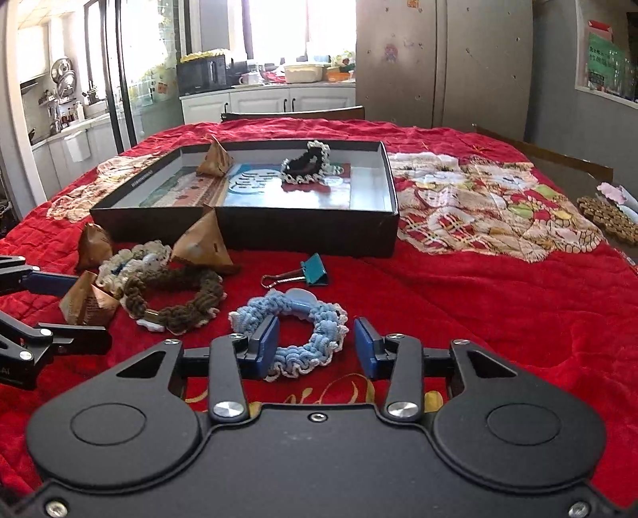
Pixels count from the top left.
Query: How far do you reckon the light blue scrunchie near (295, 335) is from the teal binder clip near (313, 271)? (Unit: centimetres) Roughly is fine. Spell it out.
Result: Six centimetres.
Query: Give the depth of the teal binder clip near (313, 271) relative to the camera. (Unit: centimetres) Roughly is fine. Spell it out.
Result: Twenty-two centimetres.
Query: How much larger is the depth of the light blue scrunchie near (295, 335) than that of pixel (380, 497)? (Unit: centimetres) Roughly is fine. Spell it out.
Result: Fourteen centimetres.
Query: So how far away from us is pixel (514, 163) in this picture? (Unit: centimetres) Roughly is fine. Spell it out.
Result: Forty-three centimetres.
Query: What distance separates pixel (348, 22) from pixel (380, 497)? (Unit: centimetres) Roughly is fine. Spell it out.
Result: Two hundred forty centimetres.
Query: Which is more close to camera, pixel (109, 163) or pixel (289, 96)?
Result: Pixel (109, 163).
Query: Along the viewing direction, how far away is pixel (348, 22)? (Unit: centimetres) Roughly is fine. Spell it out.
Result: One hundred seventy centimetres.
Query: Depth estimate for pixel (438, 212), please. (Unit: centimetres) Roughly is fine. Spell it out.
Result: Twenty-nine centimetres.
